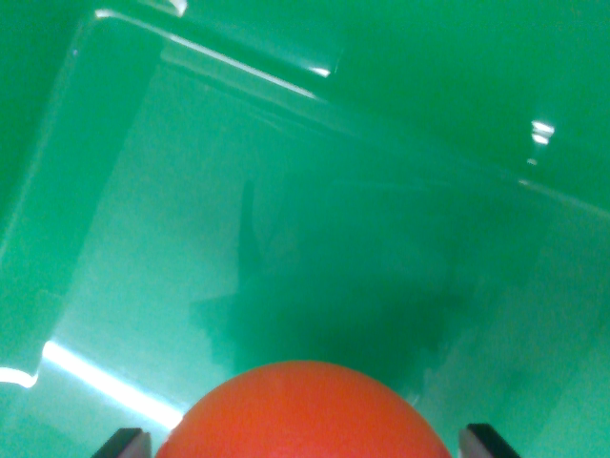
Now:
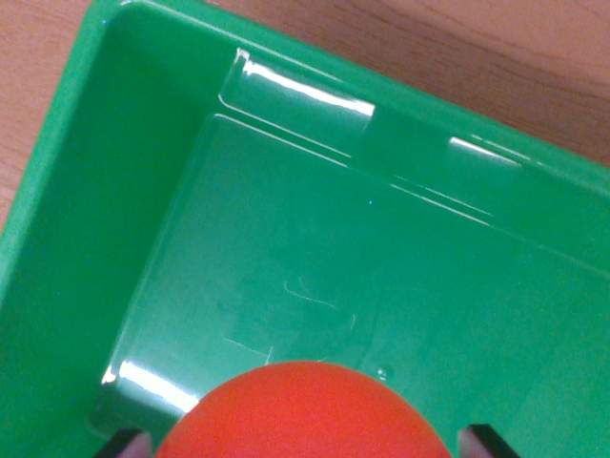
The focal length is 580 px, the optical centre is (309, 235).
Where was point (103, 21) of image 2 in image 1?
out of view
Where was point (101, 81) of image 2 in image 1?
out of view
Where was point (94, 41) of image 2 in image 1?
out of view
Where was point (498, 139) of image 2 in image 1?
out of view
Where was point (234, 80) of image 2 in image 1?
out of view
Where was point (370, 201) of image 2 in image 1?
[420, 194]
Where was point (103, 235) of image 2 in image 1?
out of view
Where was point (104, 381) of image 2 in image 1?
out of view
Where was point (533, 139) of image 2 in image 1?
out of view
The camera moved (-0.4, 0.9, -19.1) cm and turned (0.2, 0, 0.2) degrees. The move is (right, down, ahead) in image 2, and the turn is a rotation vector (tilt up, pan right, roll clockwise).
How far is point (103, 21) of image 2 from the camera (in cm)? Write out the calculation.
Same point in image 1: out of view, so can't triangulate
Depth ≈ 25.2 cm
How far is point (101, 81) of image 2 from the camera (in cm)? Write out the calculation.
Same point in image 1: out of view, so can't triangulate
Depth ≈ 26.8 cm
